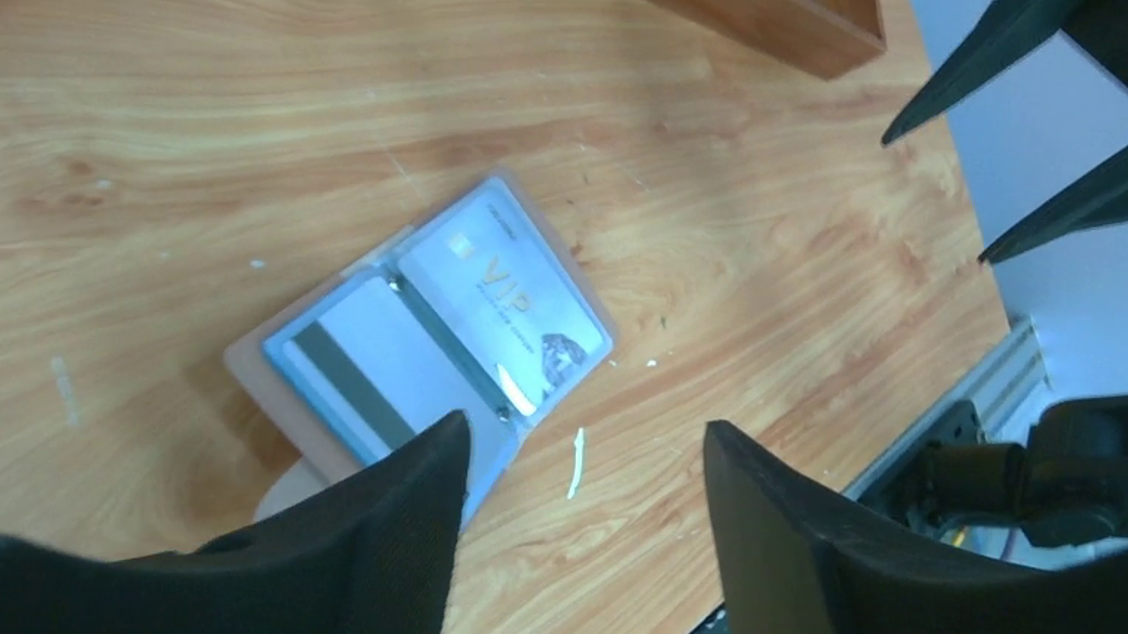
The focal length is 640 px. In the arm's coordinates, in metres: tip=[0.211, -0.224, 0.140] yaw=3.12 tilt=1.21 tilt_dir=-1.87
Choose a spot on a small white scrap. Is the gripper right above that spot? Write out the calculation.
Small white scrap: at (578, 443)
Where the gripper would land: (393, 459)
Offset right in the picture ~ 0.090 m
Offset up in the picture ~ 0.013 m
Picture right, in the arm's axes = (cos(yaw), sin(yaw)) = (cos(3.12), sin(3.12)) = (-1.000, 0.022)
Picture up, in the arm's axes = (-sin(yaw), cos(yaw)) = (-0.022, -1.000)
Move = offset right * picture right + offset up * picture up = 0.090 * (-1.000, 0.022) + 0.013 * (-0.022, -1.000) = (-0.090, -0.011) m
Target = tip + move = (0.211, -0.224) + (-0.090, -0.011) = (0.121, -0.235) m
Distance to move = sqrt((-0.090)**2 + (-0.011)**2) = 0.091 m
Lined up (within 0.02 m)? 0.091 >= 0.02, so no
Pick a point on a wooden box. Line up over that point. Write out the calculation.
Wooden box: at (814, 24)
Where the gripper would land: (393, 459)
Offset right in the picture ~ 0.234 m
Offset up in the picture ~ 0.295 m
Picture right, in the arm's axes = (cos(yaw), sin(yaw)) = (cos(3.12), sin(3.12)) = (-1.000, 0.022)
Picture up, in the arm's axes = (-sin(yaw), cos(yaw)) = (-0.022, -1.000)
Move = offset right * picture right + offset up * picture up = 0.234 * (-1.000, 0.022) + 0.295 * (-0.022, -1.000) = (-0.240, -0.290) m
Target = tip + move = (0.211, -0.224) + (-0.240, -0.290) = (-0.029, -0.514) m
Distance to move = sqrt((-0.240)**2 + (-0.290)**2) = 0.376 m
Already lined up (within 0.02 m)? 0.376 >= 0.02, so no
